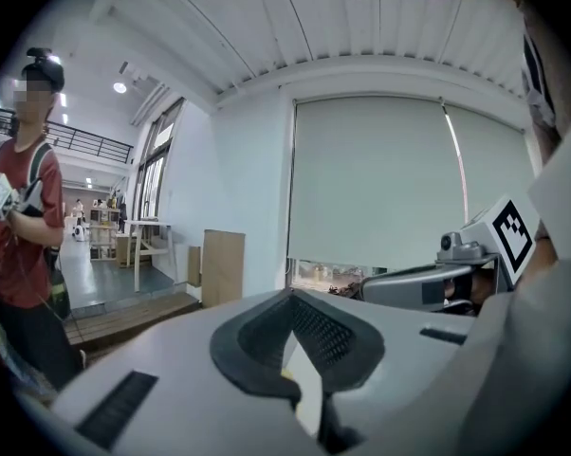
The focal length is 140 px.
The point at x=182, y=119 appears at a camera distance of 2.10 meters.
Taking depth into account, the point at x=183, y=202 and the point at x=210, y=225 are 0.73 meters apart.
A straight line from the point at x=267, y=290 to the point at x=255, y=168 would be 1.20 meters long.
Given the point at x=210, y=225 and the point at x=267, y=290, the farther one from the lens is the point at x=210, y=225.
The point at x=255, y=168 sits 1.36 meters from the camera.
From the lens, the point at x=209, y=118 is about 1.73 meters away.
The point at x=182, y=119 and the point at x=229, y=155 are 2.03 meters apart.
From where the picture was taken, the point at x=183, y=202 is about 1.83 meters away.
